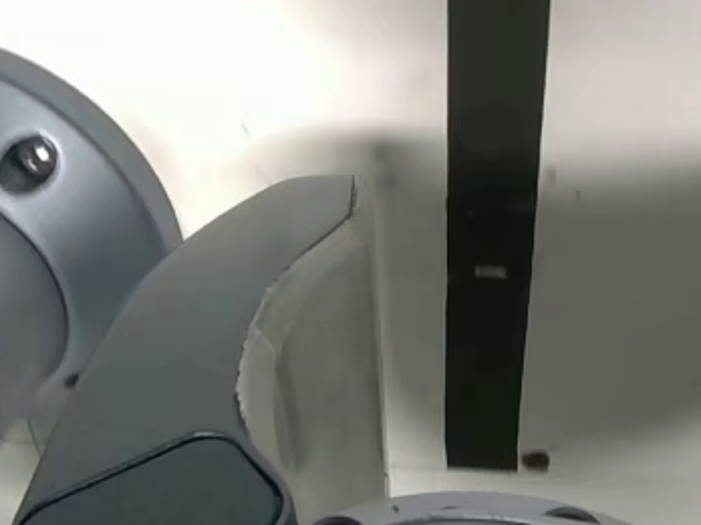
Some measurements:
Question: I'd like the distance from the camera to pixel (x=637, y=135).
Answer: around 16.4 cm

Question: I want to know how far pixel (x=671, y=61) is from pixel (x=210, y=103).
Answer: around 9.6 cm

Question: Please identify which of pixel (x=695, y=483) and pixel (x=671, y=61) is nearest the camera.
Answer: pixel (x=671, y=61)

